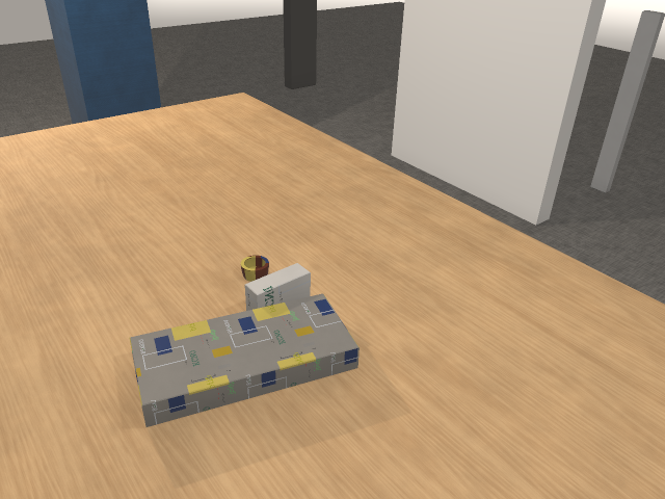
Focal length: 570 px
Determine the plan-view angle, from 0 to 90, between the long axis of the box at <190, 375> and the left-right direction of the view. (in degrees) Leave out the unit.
23
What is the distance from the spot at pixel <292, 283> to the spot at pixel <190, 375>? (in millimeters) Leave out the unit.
161
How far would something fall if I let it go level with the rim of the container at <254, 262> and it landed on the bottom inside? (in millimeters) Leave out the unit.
13
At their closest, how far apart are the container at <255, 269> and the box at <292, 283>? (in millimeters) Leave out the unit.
42
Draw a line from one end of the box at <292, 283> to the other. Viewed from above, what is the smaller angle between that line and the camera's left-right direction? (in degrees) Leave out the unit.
39
